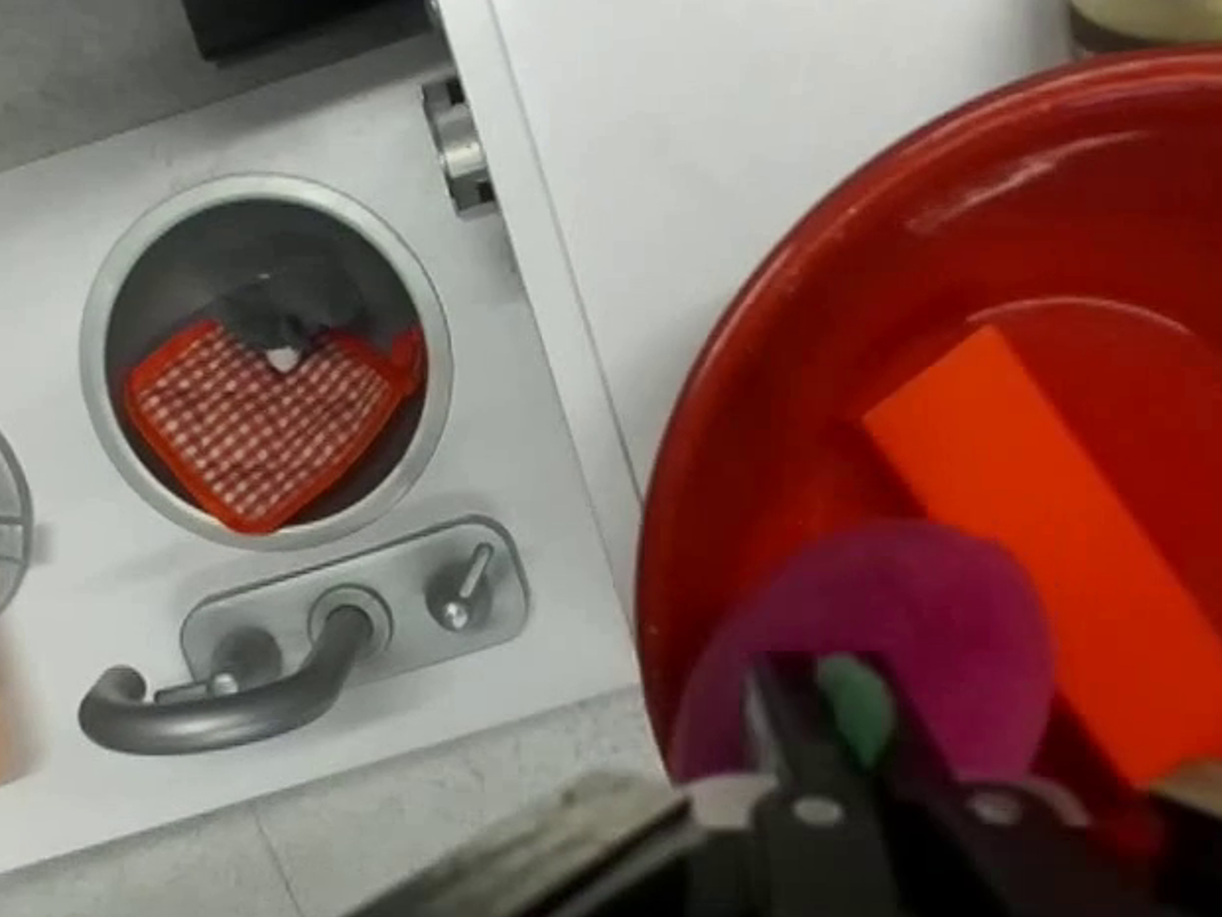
Hey, which is nearer the camera, the white tabletop at (700, 93) or the red checked pot holder at (267, 417)? -> The white tabletop
Before I pick it up, is the red checked pot holder at (267, 417) wider than 0.2 m? -> No
What distance is the sink at (170, 279) from the camera at (m)? -> Approx. 0.639 m
What's the as-the-crow-flies distance from the orange block at (1065, 555) to the white tabletop at (700, 93) (m)? -> Approx. 0.101 m
